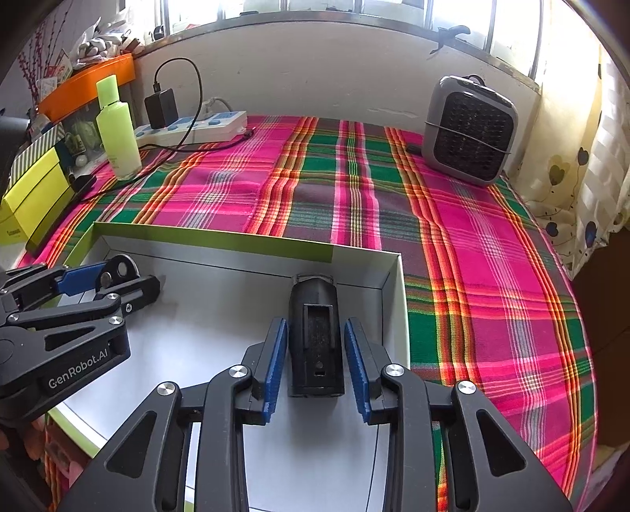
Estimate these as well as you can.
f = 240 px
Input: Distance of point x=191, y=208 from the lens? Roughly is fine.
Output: Roughly 0.20 meters from the viewpoint.
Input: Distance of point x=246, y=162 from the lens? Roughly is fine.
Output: Roughly 0.25 meters from the viewpoint.
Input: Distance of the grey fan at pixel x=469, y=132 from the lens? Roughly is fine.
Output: Roughly 0.21 meters from the viewpoint.
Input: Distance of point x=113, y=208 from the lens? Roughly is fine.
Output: Roughly 0.21 meters from the viewpoint.
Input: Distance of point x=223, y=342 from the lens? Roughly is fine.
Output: Roughly 0.13 meters from the viewpoint.
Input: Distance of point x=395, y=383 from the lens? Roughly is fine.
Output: Roughly 0.07 meters from the viewpoint.
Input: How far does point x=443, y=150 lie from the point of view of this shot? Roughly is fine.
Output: 0.24 meters from the camera.
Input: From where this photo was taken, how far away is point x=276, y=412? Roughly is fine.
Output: 0.11 meters from the camera.
